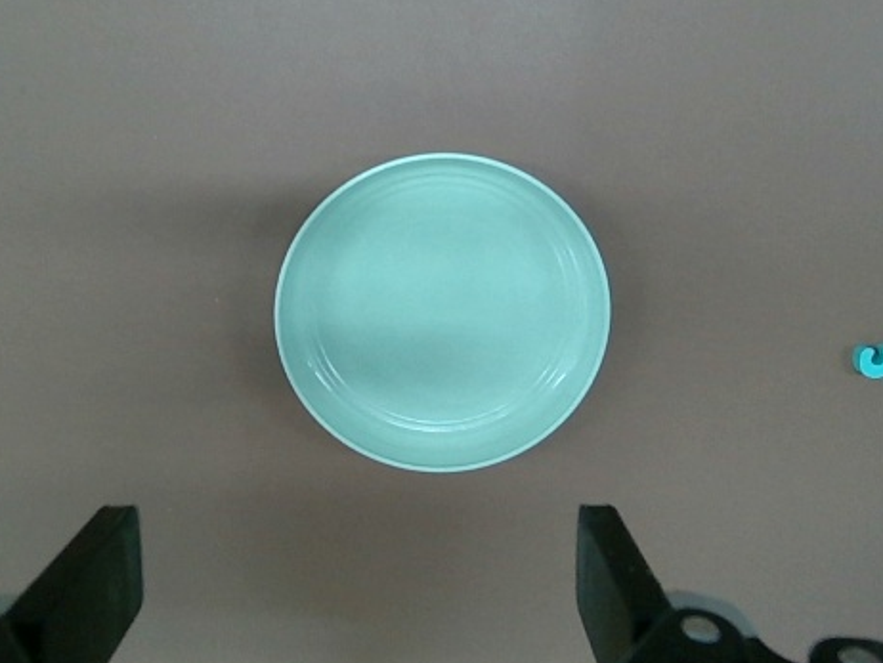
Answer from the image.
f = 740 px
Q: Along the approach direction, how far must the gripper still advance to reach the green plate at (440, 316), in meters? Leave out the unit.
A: 0.30
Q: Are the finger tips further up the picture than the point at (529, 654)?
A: yes
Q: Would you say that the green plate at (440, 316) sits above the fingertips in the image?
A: yes
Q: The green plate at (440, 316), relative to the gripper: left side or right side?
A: right
